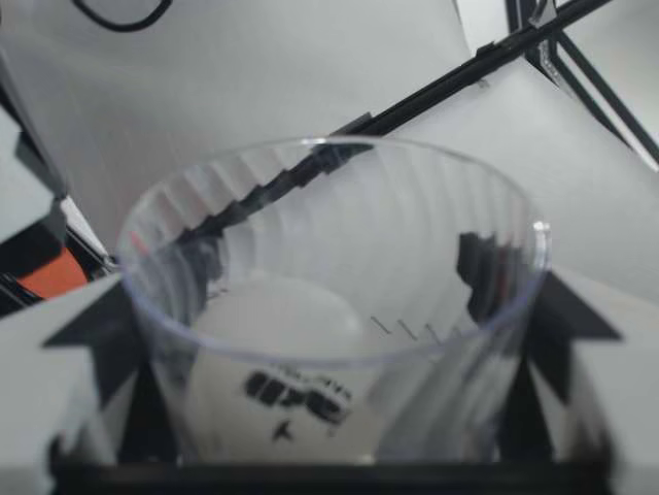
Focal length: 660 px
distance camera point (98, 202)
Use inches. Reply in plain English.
It's roughly 35.6 inches from the lens.
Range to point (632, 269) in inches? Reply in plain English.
Around 31.5 inches.
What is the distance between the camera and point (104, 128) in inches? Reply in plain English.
Estimated at 33.9 inches.
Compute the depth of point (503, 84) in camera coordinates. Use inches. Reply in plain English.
It's roughly 32.6 inches from the lens.
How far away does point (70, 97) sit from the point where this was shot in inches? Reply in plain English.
Roughly 33.3 inches.
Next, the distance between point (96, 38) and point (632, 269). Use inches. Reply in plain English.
Around 28.3 inches.
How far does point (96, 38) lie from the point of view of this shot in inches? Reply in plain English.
I'd estimate 32.0 inches.
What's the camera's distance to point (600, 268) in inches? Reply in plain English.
Its depth is about 31.7 inches.
